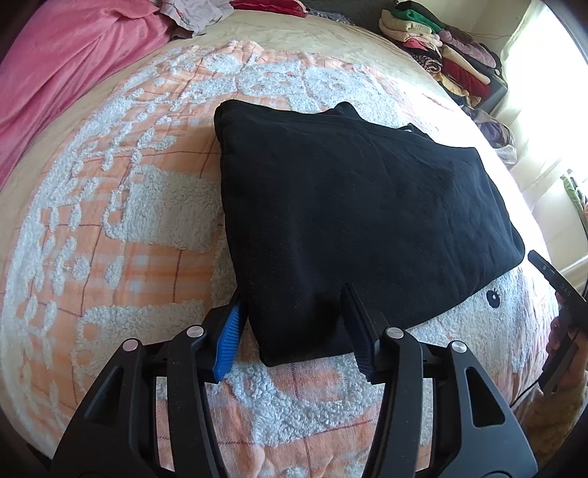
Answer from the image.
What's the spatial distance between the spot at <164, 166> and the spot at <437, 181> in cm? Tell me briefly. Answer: Best guess: 27.3 centimeters.
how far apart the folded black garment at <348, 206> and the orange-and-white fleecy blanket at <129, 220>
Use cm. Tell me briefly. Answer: My estimate is 16.9 centimeters.
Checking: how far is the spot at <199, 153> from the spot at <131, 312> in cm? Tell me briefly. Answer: approx 14.5 centimeters
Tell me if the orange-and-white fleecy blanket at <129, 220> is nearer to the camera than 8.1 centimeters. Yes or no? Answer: No.
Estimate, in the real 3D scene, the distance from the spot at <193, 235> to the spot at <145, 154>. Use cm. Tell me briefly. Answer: Close to 10.5 centimeters.
